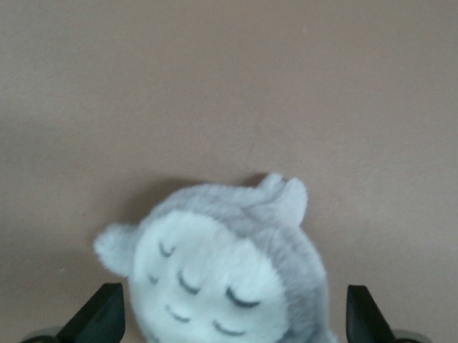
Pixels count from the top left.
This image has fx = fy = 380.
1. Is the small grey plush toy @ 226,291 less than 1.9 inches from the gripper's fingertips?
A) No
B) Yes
B) Yes
